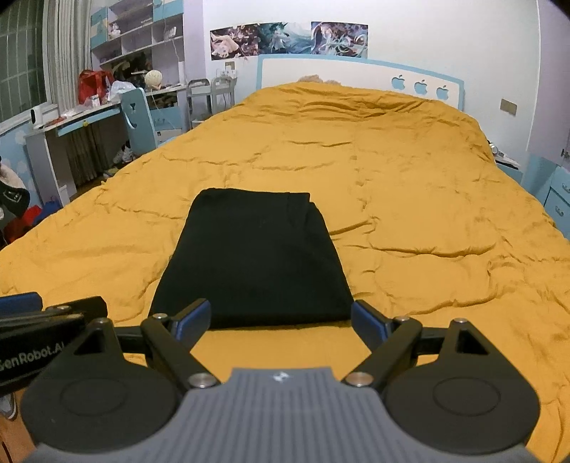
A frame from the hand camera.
* **lens-to-spot at pixel (90,139) distance:** 1.94 meters.
* **the spot at pixel (329,113) observed depth:** 1.45 meters.
* **the spot at pixel (90,139)–the spot at pixel (205,60) distance:** 1.32 meters.
* **Distance (the spot at pixel (505,225), the spot at pixel (330,162)):** 0.60 meters.
* **the spot at pixel (94,145) → the spot at pixel (161,125) length:** 0.91 meters.
